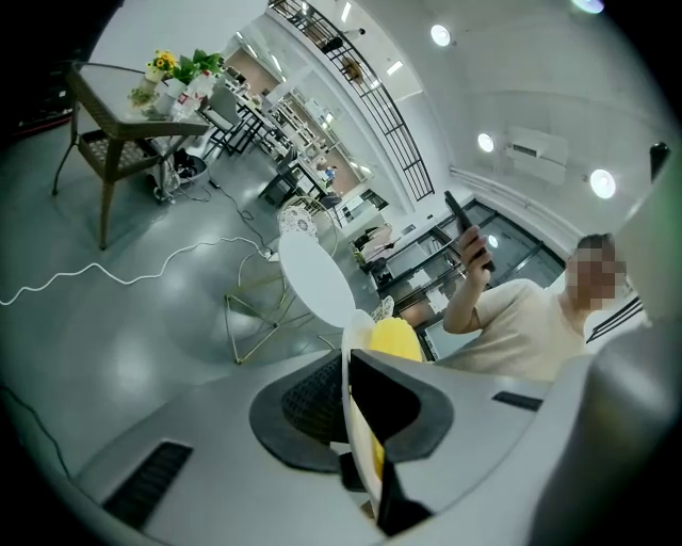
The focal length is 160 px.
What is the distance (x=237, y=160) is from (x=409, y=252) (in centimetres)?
499.2

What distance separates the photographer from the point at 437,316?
3559 millimetres

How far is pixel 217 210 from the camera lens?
1215 mm

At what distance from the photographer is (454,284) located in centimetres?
366.4

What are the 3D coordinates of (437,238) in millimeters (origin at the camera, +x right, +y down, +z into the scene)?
(2971, -1056, 4612)

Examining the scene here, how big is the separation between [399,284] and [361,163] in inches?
186.88

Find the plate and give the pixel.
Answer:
[348, 358]

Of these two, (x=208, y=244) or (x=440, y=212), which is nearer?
(x=208, y=244)

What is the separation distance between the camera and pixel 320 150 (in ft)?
12.848

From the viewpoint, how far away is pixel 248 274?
3.901 ft

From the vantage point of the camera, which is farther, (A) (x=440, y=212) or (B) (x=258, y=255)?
(A) (x=440, y=212)

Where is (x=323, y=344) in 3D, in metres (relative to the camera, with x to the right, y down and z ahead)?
(-0.189, 0.706, 1.469)

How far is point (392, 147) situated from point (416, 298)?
4508mm

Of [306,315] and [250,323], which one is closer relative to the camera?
[250,323]

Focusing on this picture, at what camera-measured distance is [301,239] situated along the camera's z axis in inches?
29.91

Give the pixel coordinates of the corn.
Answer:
(391,339)

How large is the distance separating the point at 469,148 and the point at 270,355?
6.680 m

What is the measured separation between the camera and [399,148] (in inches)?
162.24

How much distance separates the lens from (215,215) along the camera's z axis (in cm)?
116.2
